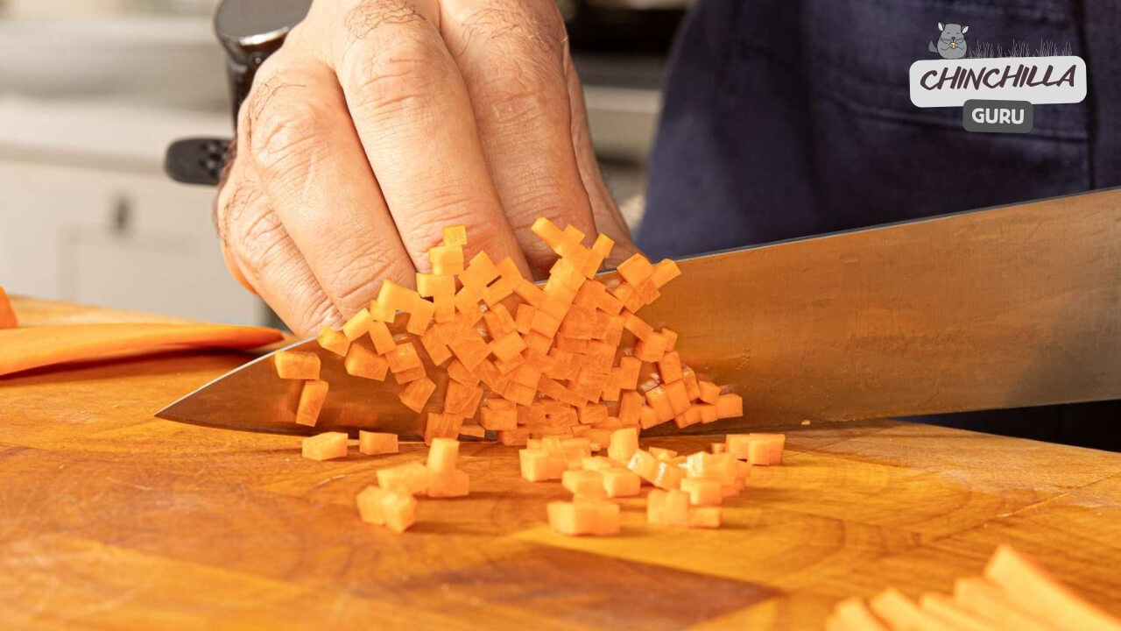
| the diced carrot near (584, 518) distance to camera | 32.7 cm |
| the surface at (923, 132) camera range | 49.5 cm |
| the surface at (823, 21)/the surface at (609, 414) farther from lens | the surface at (823, 21) |
| range the pile of diced carrot near (520, 346) to the diced carrot near (584, 518) | 5.5 cm |
| depth to the pile of diced carrot near (520, 346) | 37.2 cm |
